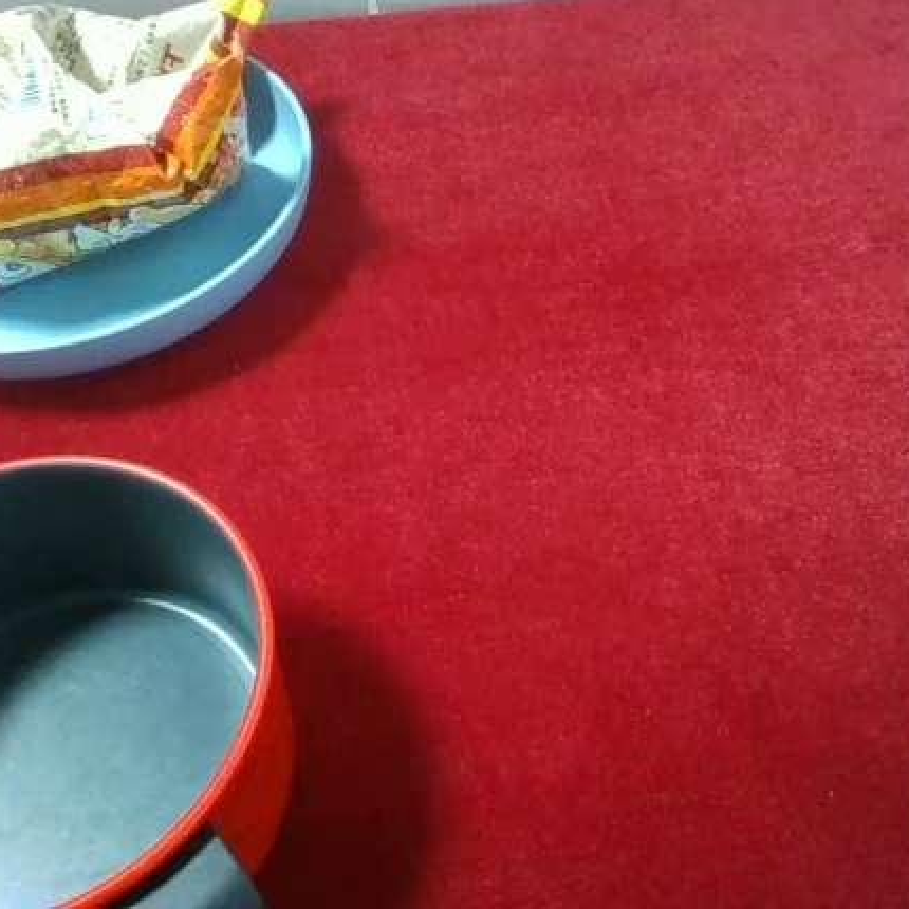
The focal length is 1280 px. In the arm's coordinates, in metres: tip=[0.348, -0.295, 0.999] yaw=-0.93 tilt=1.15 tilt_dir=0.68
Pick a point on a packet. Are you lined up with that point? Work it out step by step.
Packet: pixel (53, 127)
Going straight down, the gripper lands: below the picture
Error right in the picture ≈ -0.135 m
Error up in the picture ≈ 0.350 m
Picture right, in the arm's axes = (cos(yaw), sin(yaw)) = (cos(-0.93), sin(-0.93)) = (0.598, -0.802)
Picture up, in the arm's axes = (-sin(yaw), cos(yaw)) = (0.802, 0.598)
Move = error right · picture right + error up · picture up = -0.135 · (0.598, -0.802) + 0.350 · (0.802, 0.598) = (0.200, 0.318) m
New position = tip + move = (0.348, -0.295) + (0.200, 0.318) = (0.548, 0.023) m
Length of the move = √(0.200² + 0.318²) = 0.376 m
Lined up (within 0.02 m)? 0.376 ≥ 0.02, so no
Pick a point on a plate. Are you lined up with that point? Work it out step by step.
Plate: pixel (77, 318)
Going straight down, the gripper lands: below the picture
Error right in the picture ≈ -0.143 m
Error up in the picture ≈ 0.332 m
Picture right, in the arm's axes = (cos(yaw), sin(yaw)) = (cos(-0.93), sin(-0.93)) = (0.598, -0.802)
Picture up, in the arm's axes = (-sin(yaw), cos(yaw)) = (0.802, 0.598)
Move = error right · picture right + error up · picture up = -0.143 · (0.598, -0.802) + 0.332 · (0.802, 0.598) = (0.181, 0.313) m
New position = tip + move = (0.348, -0.295) + (0.181, 0.313) = (0.529, 0.018) m
Length of the move = √(0.181² + 0.313²) = 0.362 m
Lined up (within 0.02 m)? 0.362 ≥ 0.02, so no
